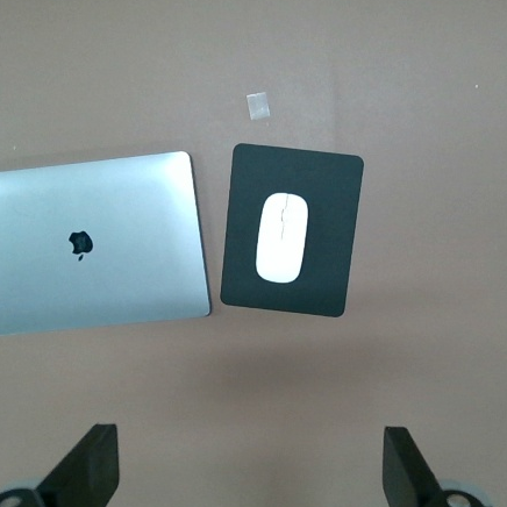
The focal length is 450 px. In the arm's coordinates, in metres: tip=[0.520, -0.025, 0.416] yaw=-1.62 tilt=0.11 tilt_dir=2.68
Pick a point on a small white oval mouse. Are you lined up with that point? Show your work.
Small white oval mouse: at (280, 247)
Where the gripper would land: (286, 255)
Gap right in the image ~ -0.008 m
Gap up in the image ~ 0.011 m
Image right, in the arm's axes = (cos(yaw), sin(yaw)) = (cos(-1.62), sin(-1.62)) = (-0.049, -0.999)
Image up, in the arm's axes = (-sin(yaw), cos(yaw)) = (0.999, -0.049)
Move = gap right * image right + gap up * image up = -0.008 * (-0.049, -0.999) + 0.011 * (0.999, -0.049) = (0.011, 0.007) m
Goal = tip + move = (0.520, -0.025) + (0.011, 0.007) = (0.531, -0.018) m
Distance to move = sqrt(0.011**2 + 0.007**2) = 0.013 m
Lined up (within 0.02 m)? 0.013 < 0.02, so yes
